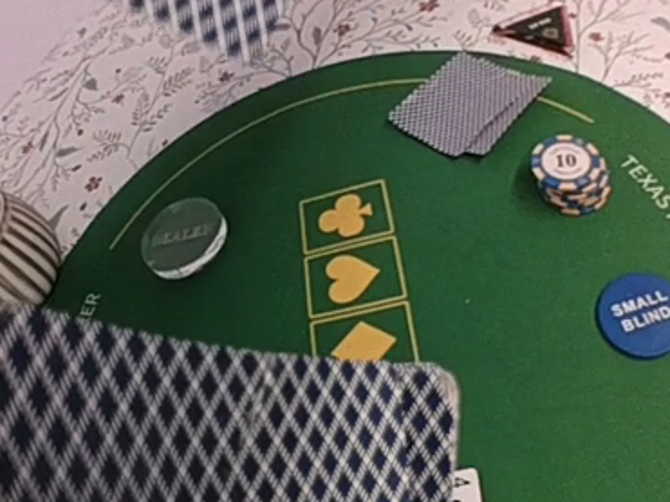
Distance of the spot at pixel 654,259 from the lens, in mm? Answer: 303 millimetres
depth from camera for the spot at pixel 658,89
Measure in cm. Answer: 37.2 centimetres
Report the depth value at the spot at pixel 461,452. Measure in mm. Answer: 276 millimetres
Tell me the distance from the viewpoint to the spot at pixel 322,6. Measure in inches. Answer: 20.8 inches
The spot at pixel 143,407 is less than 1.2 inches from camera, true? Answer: no
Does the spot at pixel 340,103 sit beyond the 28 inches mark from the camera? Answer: no
